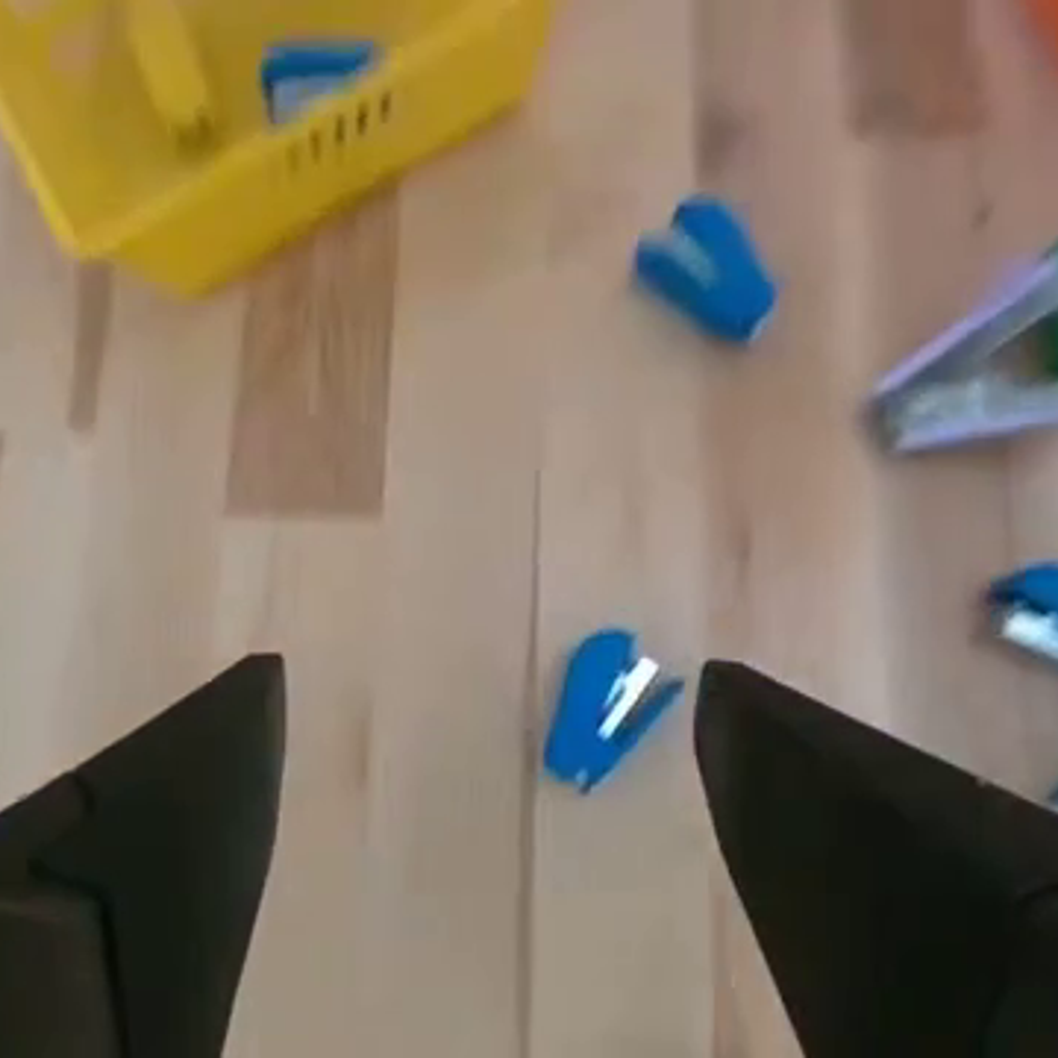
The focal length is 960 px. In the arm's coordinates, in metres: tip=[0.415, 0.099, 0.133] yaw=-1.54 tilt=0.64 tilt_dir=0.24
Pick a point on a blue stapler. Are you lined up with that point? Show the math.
Blue stapler: pixel (615, 695)
Going straight down, the gripper lands at: (525, 749)
Error right in the image ≈ 0.023 m
Error up in the image ≈ 0.012 m
Image right, in the arm's axes = (cos(yaw), sin(yaw)) = (cos(-1.54), sin(-1.54)) = (0.031, -1.000)
Image up, in the arm's axes = (-sin(yaw), cos(yaw)) = (1.000, 0.031)
Move = error right · image right + error up · image up = 0.023 · (0.031, -1.000) + 0.012 · (1.000, 0.031) = (0.013, -0.023) m
New position = tip + move = (0.415, 0.099) + (0.013, -0.023) = (0.428, 0.076) m
Length of the move = √(0.013² + (-0.023)²) = 0.026 m
Lined up (within 0.02 m)? 0.026 ≥ 0.02, so no
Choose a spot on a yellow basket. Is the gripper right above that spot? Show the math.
Yellow basket: pixel (157, 204)
Going straight down, the gripper lands at: (525, 749)
Error right in the image ≈ -0.086 m
Error up in the image ≈ 0.130 m
Image right, in the arm's axes = (cos(yaw), sin(yaw)) = (cos(-1.54), sin(-1.54)) = (0.031, -1.000)
Image up, in the arm's axes = (-sin(yaw), cos(yaw)) = (1.000, 0.031)
Move = error right · image right + error up · image up = -0.086 · (0.031, -1.000) + 0.130 · (1.000, 0.031) = (0.127, 0.090) m
New position = tip + move = (0.415, 0.099) + (0.127, 0.090) = (0.542, 0.189) m
Length of the move = √(0.127² + 0.090²) = 0.156 m
Lined up (within 0.02 m)? 0.156 ≥ 0.02, so no
